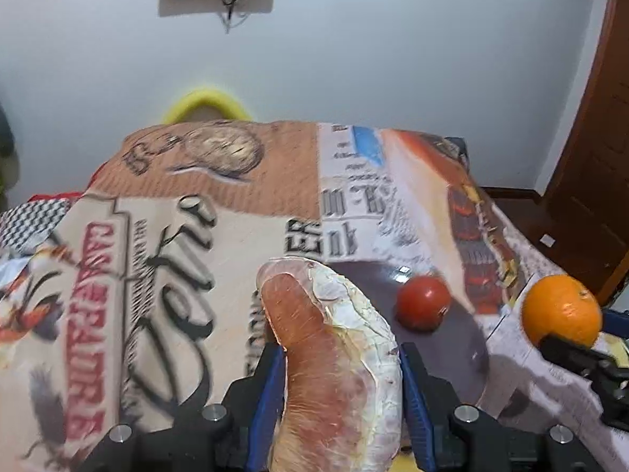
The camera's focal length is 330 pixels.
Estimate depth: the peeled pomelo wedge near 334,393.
Around 10.6 cm.
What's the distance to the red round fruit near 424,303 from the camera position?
Around 27.4 cm.
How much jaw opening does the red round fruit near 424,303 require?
Around 4.8 cm.
